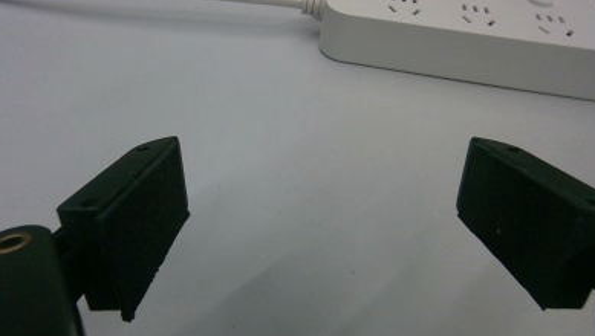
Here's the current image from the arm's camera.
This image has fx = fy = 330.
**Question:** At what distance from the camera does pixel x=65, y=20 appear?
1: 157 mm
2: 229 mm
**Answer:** 2

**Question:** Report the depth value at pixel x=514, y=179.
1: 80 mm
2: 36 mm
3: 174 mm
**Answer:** 1

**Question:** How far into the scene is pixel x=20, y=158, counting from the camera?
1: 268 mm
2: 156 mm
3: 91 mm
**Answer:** 2

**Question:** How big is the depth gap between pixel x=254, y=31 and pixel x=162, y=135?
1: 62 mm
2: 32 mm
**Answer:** 1

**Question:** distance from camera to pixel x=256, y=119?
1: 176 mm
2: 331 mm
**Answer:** 1

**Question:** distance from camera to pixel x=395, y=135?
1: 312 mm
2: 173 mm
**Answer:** 2

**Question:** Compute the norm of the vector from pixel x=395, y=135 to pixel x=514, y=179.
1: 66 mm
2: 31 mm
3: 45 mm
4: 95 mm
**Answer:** 4

